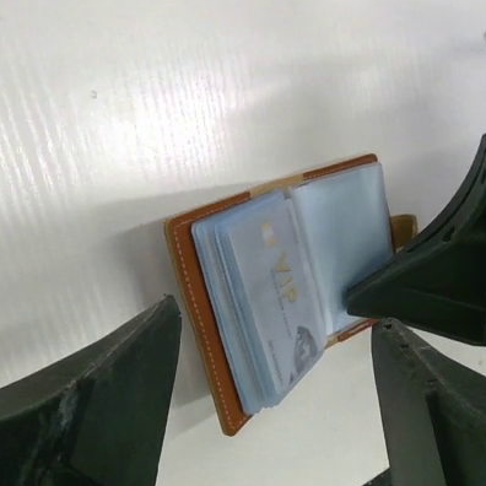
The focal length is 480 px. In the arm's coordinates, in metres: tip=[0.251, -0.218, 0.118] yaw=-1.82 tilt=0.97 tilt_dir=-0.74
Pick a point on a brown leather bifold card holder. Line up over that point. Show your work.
Brown leather bifold card holder: pixel (404, 228)
Going straight down, the gripper lands at: (183, 303)
Error right in the image ≈ 0.149 m
Error up in the image ≈ 0.035 m
Image right, in the arm's axes = (cos(yaw), sin(yaw)) = (cos(-1.82), sin(-1.82)) = (-0.247, -0.969)
Image up, in the arm's axes = (-sin(yaw), cos(yaw)) = (0.969, -0.247)
Move = error right · image right + error up · image up = 0.149 · (-0.247, -0.969) + 0.035 · (0.969, -0.247) = (-0.003, -0.153) m
New position = tip + move = (0.251, -0.218) + (-0.003, -0.153) = (0.248, -0.371) m
Length of the move = √((-0.003)² + (-0.153)²) = 0.153 m
Lined up already (within 0.02 m)? 0.153 ≥ 0.02, so no
